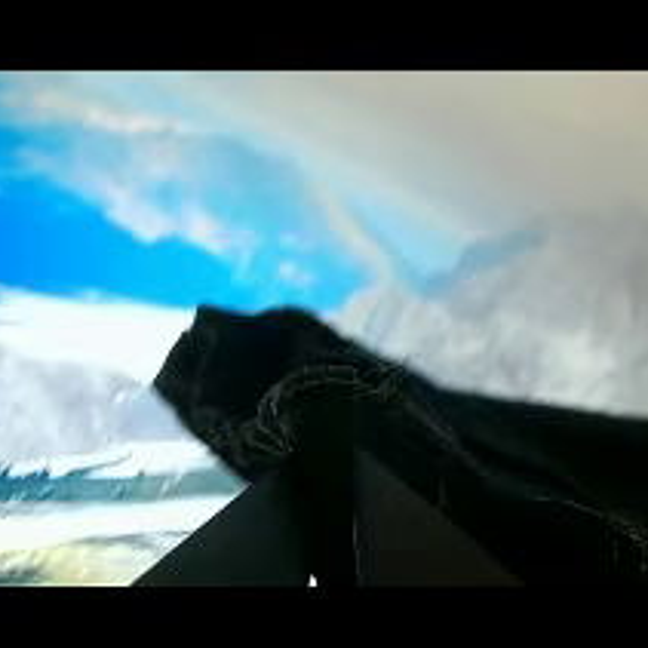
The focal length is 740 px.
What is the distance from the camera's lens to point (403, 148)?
1.620 feet

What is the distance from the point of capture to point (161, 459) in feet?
1.254

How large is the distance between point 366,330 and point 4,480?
0.692ft

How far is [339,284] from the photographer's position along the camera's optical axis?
0.441m

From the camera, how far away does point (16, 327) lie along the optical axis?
39.5 centimetres

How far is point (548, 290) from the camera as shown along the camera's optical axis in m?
0.467

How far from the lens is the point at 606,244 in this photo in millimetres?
492

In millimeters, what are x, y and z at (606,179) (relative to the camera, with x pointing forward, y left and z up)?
(517, -195, 100)

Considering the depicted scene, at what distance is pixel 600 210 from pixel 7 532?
41.3 centimetres

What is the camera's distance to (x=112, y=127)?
0.457 metres

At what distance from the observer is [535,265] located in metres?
0.473

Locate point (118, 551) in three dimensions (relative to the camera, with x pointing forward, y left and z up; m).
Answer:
(0.364, 0.103, -0.114)

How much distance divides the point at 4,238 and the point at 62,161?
6.1 cm

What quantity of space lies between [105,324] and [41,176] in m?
0.103

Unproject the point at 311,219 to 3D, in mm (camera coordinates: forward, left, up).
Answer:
(456, 8, 64)

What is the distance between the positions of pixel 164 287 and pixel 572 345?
9.76 inches

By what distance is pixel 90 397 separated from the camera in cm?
38.7

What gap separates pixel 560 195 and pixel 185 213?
0.250m
